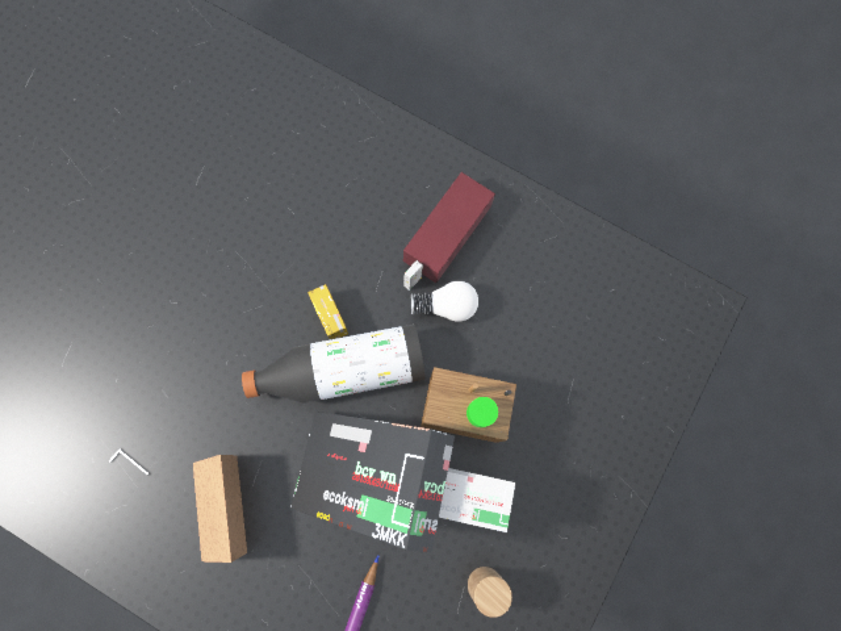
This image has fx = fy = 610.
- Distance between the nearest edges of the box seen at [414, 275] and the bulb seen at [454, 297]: 0.01 m
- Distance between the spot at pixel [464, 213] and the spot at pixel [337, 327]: 0.21 m
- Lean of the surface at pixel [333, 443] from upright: 44°
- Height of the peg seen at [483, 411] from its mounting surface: 0.02 m
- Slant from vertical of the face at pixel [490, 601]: 90°
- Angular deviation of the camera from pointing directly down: 14°
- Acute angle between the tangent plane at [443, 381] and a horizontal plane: 0°
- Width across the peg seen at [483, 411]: 0.03 m
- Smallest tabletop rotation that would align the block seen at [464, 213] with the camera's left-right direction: 55°
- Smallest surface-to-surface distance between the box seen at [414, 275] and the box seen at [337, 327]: 0.09 m
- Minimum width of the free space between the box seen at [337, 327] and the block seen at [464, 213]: 0.10 m
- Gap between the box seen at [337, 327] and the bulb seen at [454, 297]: 0.08 m
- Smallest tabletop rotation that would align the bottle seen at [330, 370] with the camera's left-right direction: 11°
